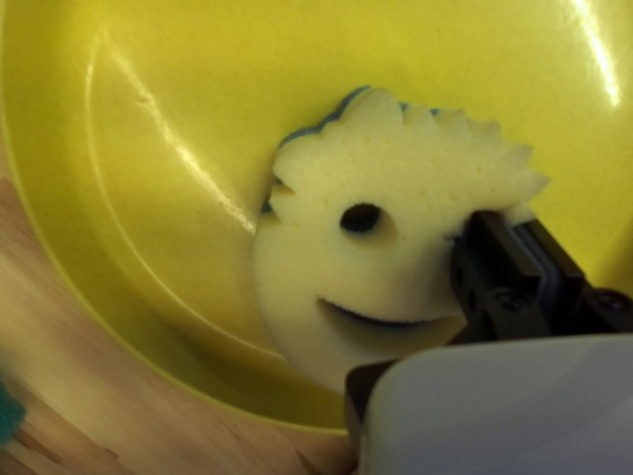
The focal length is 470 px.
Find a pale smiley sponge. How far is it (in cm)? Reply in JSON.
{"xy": [387, 173], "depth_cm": 14.2}
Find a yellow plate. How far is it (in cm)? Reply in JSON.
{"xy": [159, 89], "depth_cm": 16.5}
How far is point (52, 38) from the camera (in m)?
0.153
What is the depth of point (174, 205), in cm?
18.0
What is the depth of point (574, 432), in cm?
6.4
